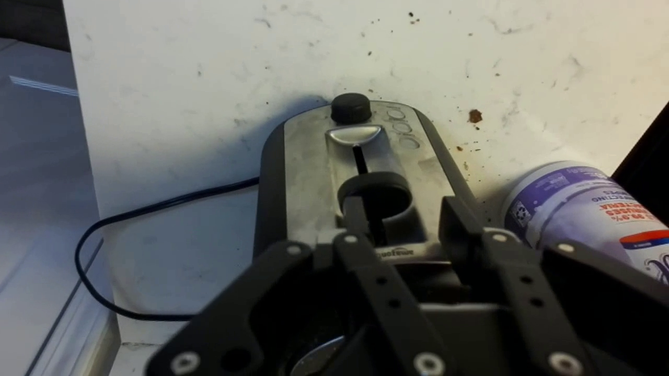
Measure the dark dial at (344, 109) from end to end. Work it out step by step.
True size ~ 2.7 cm
Endpoints: (331, 109), (370, 109)
Size in the image = 370 - 331 = 39 px
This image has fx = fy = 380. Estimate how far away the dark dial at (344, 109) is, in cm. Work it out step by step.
Distance = focal length * true size / size in the image = 380 * 2.7 / 39 = 26.3 cm
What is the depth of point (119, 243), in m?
0.383
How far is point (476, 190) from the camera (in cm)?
38.0
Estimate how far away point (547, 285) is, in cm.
9.5
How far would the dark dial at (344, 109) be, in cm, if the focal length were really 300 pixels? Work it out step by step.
Distance = focal length * true size / size in the image = 300 * 2.7 / 39 = 20.8 cm
